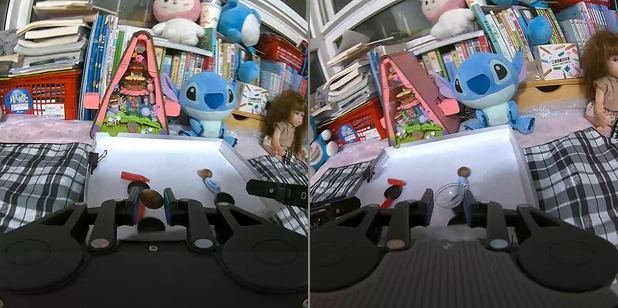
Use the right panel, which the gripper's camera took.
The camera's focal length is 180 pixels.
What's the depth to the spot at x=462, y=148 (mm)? 366 mm
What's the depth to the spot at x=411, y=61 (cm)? 37.6 cm
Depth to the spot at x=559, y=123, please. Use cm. 36.2 cm
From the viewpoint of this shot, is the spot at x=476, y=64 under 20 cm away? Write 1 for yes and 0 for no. 0
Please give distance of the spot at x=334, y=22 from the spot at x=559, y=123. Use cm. 100.2 cm
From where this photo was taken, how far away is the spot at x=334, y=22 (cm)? 48.5 cm
